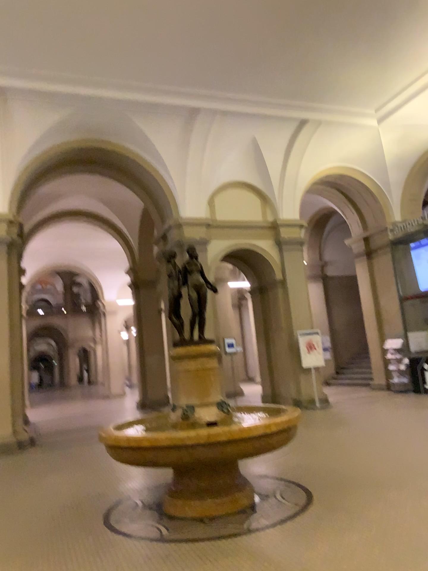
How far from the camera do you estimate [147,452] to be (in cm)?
377

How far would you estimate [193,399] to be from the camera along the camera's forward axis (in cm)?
465

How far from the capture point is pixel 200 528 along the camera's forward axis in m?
3.82

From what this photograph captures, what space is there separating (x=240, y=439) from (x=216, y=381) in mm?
992

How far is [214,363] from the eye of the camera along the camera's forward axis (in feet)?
15.4

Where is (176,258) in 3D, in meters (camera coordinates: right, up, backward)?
(-0.38, 0.21, -4.83)

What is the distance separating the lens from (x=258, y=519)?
387 centimetres

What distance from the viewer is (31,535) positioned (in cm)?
387

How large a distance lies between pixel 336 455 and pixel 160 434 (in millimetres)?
2186

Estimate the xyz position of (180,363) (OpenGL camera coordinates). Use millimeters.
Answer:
(-315, -818, -4602)

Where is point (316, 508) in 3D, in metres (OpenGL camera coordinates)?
(0.85, -1.89, -3.90)

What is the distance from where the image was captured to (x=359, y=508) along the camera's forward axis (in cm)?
381

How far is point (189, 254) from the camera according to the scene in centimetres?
488

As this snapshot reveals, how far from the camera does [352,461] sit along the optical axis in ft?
15.5
